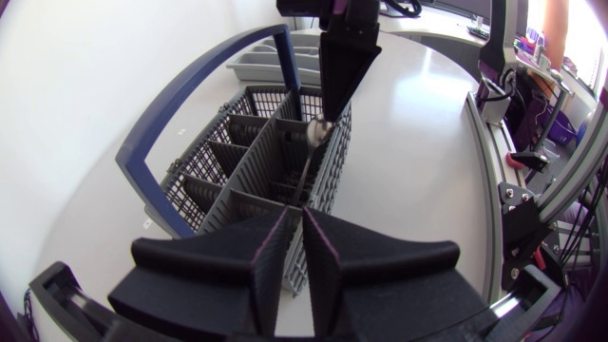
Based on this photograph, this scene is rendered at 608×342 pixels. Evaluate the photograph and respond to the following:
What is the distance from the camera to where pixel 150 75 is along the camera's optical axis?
56.4cm

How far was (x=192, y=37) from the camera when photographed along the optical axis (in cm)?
66.8

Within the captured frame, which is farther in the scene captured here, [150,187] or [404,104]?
[404,104]

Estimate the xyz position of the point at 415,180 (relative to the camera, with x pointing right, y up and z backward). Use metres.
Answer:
(0.181, -0.037, -0.286)

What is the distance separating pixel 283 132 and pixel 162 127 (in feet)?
0.554

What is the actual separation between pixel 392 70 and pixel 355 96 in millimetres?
190

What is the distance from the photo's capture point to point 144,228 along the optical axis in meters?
0.283

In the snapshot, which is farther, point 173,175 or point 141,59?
point 141,59

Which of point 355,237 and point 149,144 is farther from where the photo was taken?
point 149,144

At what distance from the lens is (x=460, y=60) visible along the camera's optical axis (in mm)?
1581

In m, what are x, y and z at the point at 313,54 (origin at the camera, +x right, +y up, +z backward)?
(0.053, 0.284, -0.562)

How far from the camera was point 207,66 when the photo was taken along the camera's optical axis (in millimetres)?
119

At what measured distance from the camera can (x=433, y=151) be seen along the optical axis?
0.317 m

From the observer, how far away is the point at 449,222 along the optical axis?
0.229m

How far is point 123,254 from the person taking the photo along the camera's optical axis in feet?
0.813

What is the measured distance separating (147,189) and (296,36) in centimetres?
72.7

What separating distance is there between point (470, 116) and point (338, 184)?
350 millimetres

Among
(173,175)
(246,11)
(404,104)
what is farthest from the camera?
(246,11)

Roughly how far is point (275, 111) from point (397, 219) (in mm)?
207

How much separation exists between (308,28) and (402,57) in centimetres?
97.7

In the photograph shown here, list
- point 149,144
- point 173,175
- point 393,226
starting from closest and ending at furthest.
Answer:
point 149,144 → point 173,175 → point 393,226

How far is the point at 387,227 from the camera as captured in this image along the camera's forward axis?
0.807 feet

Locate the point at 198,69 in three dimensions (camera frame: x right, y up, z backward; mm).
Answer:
(-59, 52, -114)
